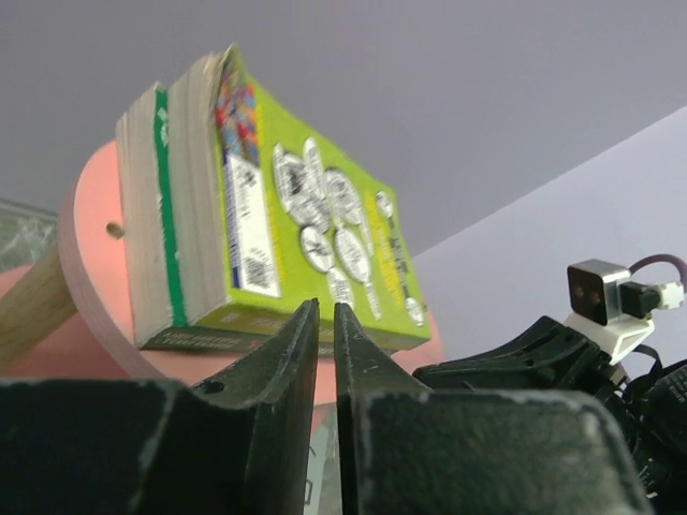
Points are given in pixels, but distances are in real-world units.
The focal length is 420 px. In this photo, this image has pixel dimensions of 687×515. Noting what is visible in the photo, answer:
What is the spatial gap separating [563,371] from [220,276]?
0.807ft

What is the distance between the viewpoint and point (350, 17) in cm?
46.0

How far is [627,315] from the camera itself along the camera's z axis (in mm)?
300

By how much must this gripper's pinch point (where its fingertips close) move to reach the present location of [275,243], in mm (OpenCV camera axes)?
(-25, -26, 46)

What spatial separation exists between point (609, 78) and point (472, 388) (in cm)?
63.5

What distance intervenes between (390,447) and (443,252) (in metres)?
0.992

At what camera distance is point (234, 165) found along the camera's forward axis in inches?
7.46

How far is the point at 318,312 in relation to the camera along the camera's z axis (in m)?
0.128

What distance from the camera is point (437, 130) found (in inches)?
26.00

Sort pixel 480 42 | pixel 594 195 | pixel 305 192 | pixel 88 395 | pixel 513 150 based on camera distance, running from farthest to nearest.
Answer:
pixel 594 195 → pixel 513 150 → pixel 480 42 → pixel 305 192 → pixel 88 395

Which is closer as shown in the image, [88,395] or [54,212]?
[88,395]

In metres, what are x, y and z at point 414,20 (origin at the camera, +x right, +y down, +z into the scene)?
(0.085, -0.280, 0.487)

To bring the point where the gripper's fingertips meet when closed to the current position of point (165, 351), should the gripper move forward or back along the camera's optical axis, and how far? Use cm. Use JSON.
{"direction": "forward", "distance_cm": 3.3}

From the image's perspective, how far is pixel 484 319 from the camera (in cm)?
91.0

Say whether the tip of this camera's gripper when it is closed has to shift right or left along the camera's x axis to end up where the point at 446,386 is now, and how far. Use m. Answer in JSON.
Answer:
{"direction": "right", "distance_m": 0.078}

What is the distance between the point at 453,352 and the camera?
93.3 cm

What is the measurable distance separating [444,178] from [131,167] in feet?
2.148

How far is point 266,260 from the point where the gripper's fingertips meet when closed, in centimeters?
4.8

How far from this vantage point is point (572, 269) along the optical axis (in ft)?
1.066

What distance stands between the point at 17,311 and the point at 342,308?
0.179 m

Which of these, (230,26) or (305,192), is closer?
(305,192)

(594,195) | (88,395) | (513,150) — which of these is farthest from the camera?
(594,195)

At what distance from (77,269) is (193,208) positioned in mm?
53

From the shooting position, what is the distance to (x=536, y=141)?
2.480 feet

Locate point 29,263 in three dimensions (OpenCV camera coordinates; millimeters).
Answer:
(-390, 4, 519)

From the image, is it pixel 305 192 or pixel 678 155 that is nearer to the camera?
pixel 305 192

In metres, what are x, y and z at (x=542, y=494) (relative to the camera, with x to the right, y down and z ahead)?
(0.014, 0.016, 0.029)
